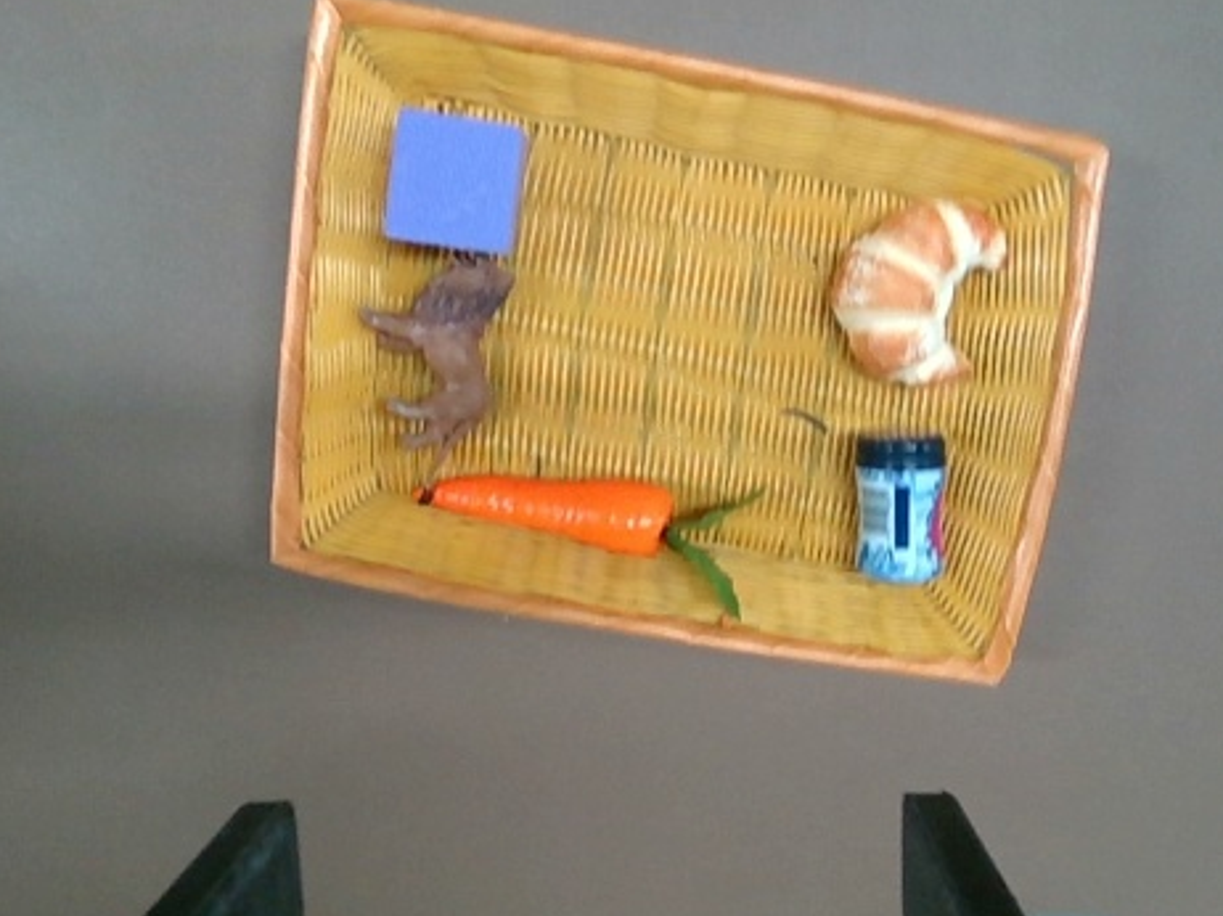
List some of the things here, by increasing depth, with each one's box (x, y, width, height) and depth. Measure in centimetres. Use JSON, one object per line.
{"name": "blue block", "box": [384, 109, 143, 148], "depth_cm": 48.6}
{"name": "brown animal figurine", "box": [360, 259, 154, 220], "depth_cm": 53.7}
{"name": "croissant", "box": [831, 201, 175, 183], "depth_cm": 53.8}
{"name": "small blue container", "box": [855, 434, 93, 151], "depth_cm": 55.1}
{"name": "orange toy carrot", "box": [421, 477, 339, 142], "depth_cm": 56.2}

